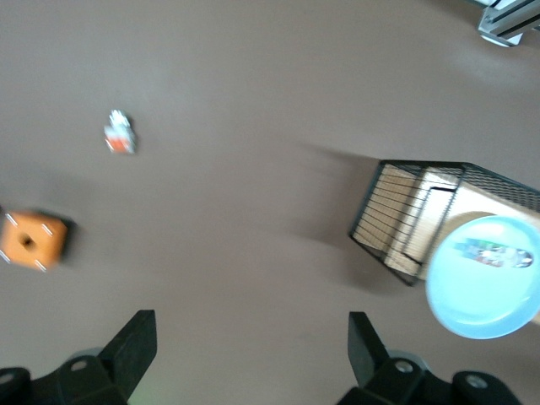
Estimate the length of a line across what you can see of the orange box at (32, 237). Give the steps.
Physical span: about 9.0 cm
Edges: (25, 266), (38, 214)
Apparent span = sqrt((38 - 25)^2 + (266 - 214)^2) = 54 px
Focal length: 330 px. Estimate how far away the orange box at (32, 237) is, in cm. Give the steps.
Depth = focal length * physical span / apparent span = 330 * 9.0 / 54 = 55.0 cm
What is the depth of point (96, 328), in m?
0.634
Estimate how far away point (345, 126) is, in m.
0.595
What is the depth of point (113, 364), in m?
0.114
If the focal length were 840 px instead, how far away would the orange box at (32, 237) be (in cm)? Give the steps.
Depth = focal length * physical span / apparent span = 840 * 9.0 / 54 = 140.0 cm
